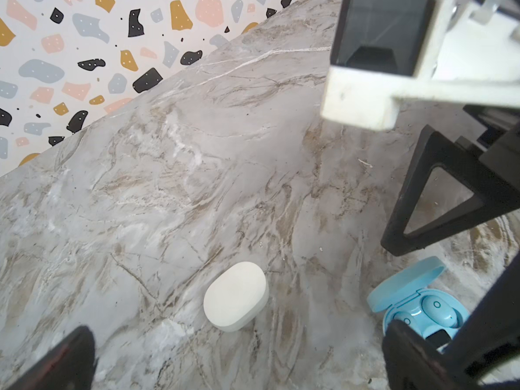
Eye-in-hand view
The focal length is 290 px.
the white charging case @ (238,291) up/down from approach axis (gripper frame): 4.3 in down
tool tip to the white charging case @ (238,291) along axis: 4.6 in
